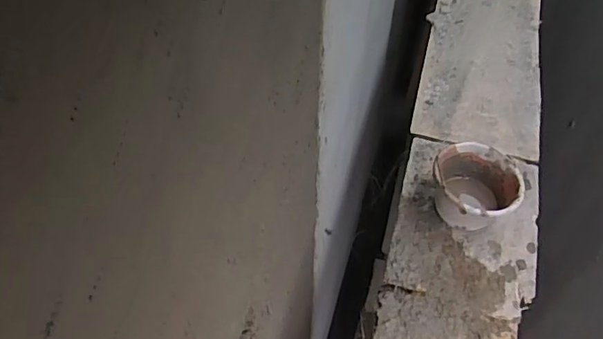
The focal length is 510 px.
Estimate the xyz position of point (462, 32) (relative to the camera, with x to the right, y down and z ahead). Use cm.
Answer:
(59.2, -50.2, 188.7)

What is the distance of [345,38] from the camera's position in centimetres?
159.1

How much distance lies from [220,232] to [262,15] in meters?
0.29

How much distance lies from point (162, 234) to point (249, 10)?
280mm

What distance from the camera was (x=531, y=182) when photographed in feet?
4.98

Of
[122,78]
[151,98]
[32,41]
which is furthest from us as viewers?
[151,98]

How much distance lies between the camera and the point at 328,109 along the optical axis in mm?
1655

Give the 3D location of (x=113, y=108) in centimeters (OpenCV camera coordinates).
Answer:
(-14.1, -4.6, 38.4)

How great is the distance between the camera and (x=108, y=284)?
1.452 ft

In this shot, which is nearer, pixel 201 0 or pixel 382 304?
pixel 201 0

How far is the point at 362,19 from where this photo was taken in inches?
62.94

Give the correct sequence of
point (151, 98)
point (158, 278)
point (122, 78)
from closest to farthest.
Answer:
point (122, 78)
point (151, 98)
point (158, 278)

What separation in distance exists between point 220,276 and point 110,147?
0.40 meters

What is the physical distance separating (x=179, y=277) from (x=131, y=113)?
0.26m

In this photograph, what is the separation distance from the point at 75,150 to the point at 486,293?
1200mm

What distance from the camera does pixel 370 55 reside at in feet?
7.20

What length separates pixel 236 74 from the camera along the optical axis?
0.63 metres

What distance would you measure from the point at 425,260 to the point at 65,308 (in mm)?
1105

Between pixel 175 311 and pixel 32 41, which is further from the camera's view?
pixel 175 311

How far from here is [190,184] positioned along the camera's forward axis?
57.3cm

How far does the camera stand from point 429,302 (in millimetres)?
1295

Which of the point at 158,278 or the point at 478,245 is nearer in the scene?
the point at 158,278

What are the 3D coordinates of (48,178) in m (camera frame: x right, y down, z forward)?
(-0.165, 0.006, 0.333)
